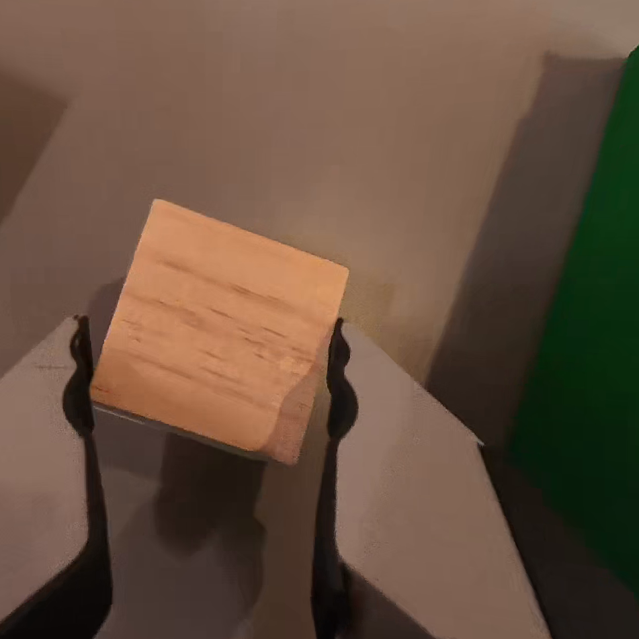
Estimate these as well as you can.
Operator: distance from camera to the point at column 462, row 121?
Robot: ~22.5 cm.
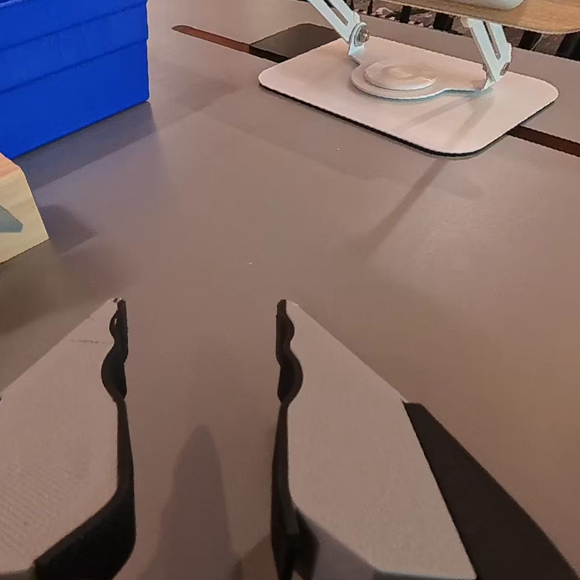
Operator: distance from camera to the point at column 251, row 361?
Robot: ~23.0 cm.
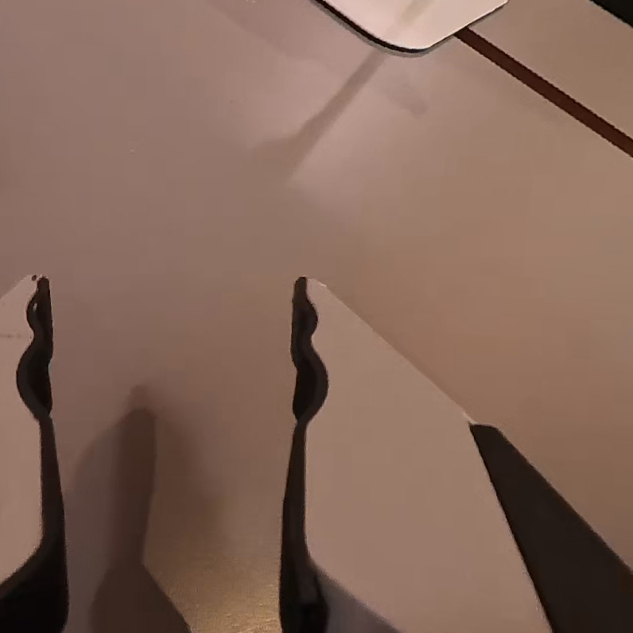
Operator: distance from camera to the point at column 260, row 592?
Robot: ~17.1 cm.
